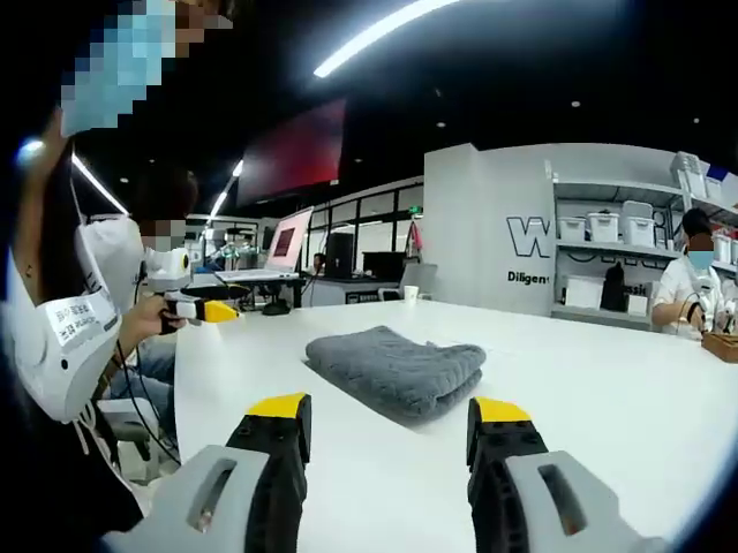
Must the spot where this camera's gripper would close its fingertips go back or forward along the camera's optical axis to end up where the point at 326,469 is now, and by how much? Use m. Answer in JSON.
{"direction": "forward", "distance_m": 0.034}

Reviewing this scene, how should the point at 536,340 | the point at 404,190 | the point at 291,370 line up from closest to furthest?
the point at 291,370
the point at 536,340
the point at 404,190

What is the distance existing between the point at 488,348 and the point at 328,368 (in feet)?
1.190

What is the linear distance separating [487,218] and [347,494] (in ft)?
9.831

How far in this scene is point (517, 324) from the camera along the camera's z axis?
75.7cm

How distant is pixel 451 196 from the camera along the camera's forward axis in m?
2.783

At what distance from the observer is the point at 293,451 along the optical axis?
6.3 centimetres

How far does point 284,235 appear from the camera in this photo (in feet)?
3.089

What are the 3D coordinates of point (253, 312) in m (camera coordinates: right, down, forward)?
(-0.437, 0.087, 0.761)

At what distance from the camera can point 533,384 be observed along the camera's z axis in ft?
1.027

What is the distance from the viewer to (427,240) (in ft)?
9.816

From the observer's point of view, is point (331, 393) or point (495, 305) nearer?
point (331, 393)

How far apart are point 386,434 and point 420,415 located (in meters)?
0.041

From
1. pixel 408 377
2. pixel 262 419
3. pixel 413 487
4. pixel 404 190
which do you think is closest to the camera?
pixel 262 419

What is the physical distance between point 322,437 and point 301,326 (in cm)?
45.9

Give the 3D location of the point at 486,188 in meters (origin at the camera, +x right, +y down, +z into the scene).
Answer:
(1.299, -1.218, 2.622)

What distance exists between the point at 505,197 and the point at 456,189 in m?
0.623

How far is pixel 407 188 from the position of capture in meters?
4.019

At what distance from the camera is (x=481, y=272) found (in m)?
2.717

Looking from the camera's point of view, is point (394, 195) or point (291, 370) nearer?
point (291, 370)

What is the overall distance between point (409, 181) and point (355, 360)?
4.133m

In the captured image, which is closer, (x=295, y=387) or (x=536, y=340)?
(x=295, y=387)

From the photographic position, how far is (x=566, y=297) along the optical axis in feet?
5.659

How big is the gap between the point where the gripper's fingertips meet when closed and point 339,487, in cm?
11.1

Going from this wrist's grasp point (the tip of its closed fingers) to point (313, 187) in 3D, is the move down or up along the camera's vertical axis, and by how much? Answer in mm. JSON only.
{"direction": "up", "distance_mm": 393}

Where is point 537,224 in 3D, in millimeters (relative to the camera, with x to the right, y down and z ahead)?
(1756, -708, 2246)

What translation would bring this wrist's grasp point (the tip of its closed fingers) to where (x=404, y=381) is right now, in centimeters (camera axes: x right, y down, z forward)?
(1.7, 5.6, 14.5)
